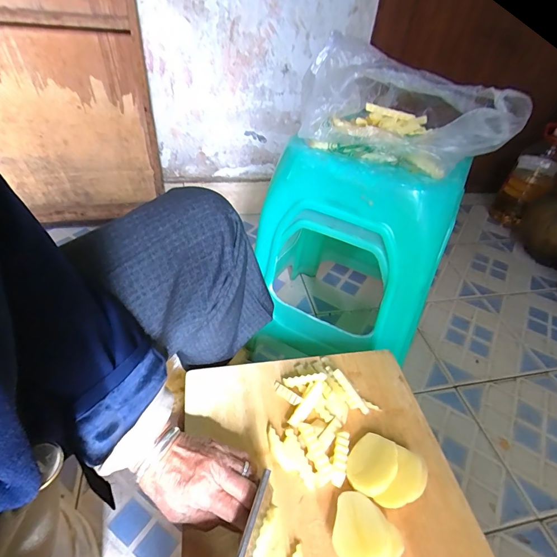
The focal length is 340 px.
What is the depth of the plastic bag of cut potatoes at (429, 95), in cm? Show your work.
Opposite edges: (306, 71), (512, 138)
Actual span ≈ 30.2 cm
Span in the image = sqrt((512 - 306)^2 + (138 - 71)^2) = 217 px
Depth = focal length * actual span / span in the image = 340 * 30.2 / 217 = 47.3 cm
